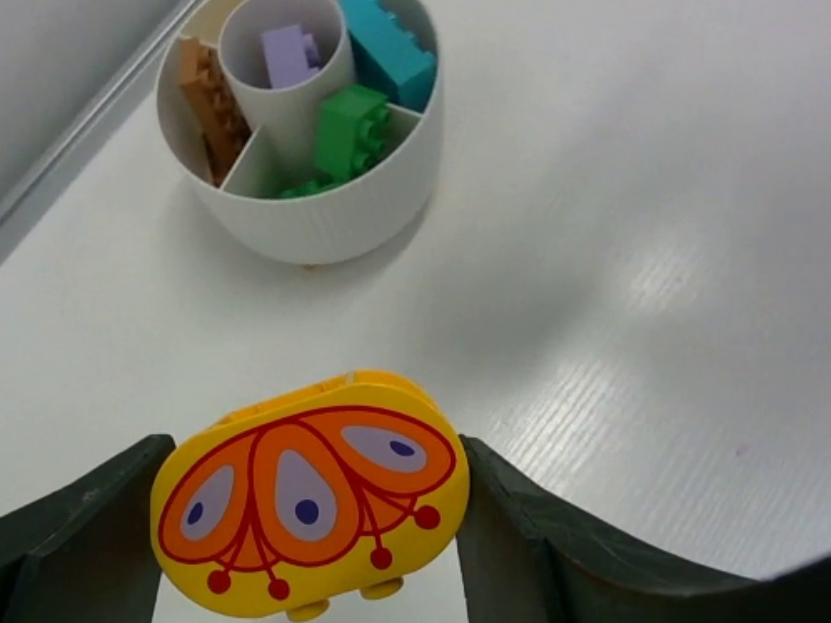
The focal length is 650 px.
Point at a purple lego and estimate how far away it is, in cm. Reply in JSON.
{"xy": [291, 54], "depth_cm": 30.8}
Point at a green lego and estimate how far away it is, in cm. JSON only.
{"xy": [354, 116], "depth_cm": 29.0}
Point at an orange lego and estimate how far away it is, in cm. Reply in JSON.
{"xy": [202, 82], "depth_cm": 32.7}
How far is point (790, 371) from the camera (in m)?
0.331
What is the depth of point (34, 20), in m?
0.444
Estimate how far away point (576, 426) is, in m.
0.342
